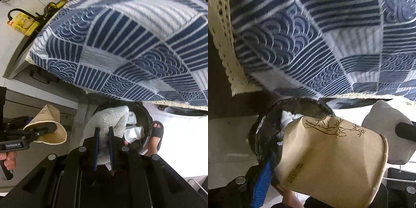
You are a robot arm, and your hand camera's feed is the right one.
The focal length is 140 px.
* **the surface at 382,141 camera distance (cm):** 8.5
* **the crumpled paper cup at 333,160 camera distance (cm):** 7.8
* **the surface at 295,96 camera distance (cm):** 30.3
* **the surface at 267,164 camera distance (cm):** 8.9
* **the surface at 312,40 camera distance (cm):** 15.8
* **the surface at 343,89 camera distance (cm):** 35.9
